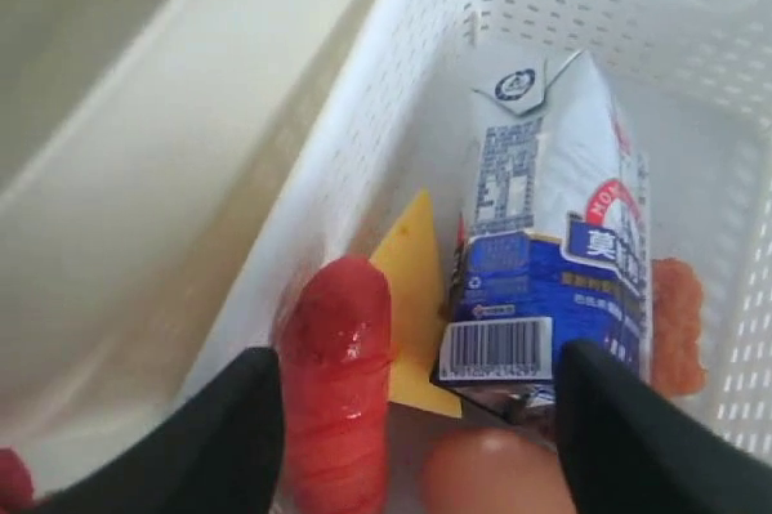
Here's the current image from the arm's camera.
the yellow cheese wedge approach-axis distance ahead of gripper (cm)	6.9
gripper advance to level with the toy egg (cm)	3.5
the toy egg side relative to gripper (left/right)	right
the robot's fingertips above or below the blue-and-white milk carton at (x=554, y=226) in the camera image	below
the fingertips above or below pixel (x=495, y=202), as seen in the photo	below
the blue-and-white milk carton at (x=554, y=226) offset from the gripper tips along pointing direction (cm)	5.4
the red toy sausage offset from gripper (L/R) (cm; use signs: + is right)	-1.9
